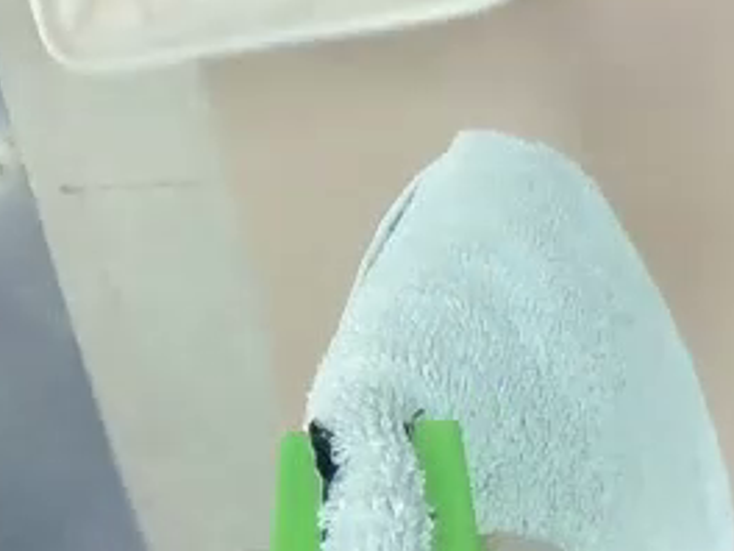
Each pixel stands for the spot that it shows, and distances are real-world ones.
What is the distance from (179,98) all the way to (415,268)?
1598 mm

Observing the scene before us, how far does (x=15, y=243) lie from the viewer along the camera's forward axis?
207.0cm

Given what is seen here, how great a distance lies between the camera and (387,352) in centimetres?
16.9

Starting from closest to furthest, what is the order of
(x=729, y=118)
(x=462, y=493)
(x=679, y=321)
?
(x=462, y=493) < (x=729, y=118) < (x=679, y=321)

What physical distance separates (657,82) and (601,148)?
2.12 inches

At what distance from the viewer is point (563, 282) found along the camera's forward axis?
210 millimetres

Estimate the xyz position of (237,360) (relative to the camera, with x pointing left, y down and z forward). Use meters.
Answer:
(0.248, 0.165, 1.940)

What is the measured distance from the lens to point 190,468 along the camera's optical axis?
2136mm

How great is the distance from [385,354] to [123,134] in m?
1.723

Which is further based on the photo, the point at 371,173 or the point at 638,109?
the point at 371,173

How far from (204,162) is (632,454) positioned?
161.1 centimetres

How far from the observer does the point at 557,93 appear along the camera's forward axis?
58.0 centimetres

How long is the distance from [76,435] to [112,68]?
1.893 metres

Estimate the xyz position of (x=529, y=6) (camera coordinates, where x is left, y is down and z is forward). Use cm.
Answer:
(-9.6, -15.3, 56.4)

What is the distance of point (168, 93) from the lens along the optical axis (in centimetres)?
173.0

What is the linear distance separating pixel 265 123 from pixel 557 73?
200 millimetres

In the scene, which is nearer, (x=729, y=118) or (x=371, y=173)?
(x=729, y=118)

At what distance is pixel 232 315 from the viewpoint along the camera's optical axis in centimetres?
189.2

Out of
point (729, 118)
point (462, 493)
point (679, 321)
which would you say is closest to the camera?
point (462, 493)

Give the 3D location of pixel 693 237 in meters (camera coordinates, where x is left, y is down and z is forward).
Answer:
(-0.196, -0.021, 0.585)

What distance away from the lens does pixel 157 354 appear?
202.0cm

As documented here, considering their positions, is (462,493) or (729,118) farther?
(729,118)

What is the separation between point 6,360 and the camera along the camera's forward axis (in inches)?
88.83
